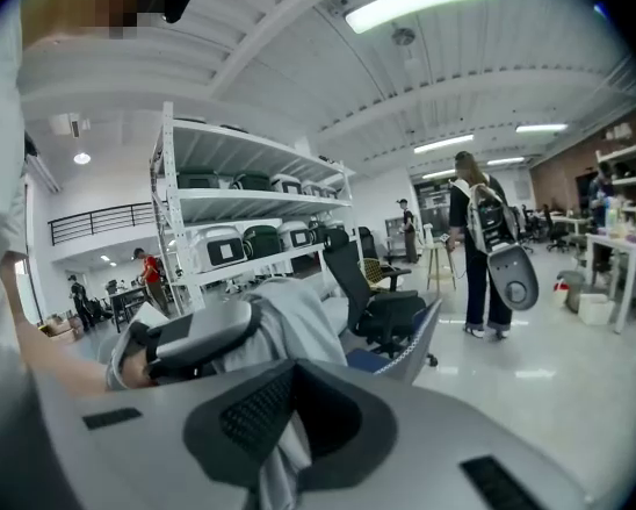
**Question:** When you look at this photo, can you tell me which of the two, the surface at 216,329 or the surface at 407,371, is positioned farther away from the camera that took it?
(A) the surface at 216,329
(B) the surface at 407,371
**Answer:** (B)

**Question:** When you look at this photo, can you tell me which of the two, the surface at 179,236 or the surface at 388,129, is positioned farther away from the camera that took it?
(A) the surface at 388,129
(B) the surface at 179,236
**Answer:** (A)

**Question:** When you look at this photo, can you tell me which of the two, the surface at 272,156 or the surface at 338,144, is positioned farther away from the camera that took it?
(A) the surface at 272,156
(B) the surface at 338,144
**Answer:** (B)

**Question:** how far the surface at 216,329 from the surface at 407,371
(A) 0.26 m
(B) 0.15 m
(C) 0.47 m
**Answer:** (C)

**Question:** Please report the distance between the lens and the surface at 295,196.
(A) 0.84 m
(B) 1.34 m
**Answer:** (B)

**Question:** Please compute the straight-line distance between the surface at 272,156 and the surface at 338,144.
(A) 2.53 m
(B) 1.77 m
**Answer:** (A)

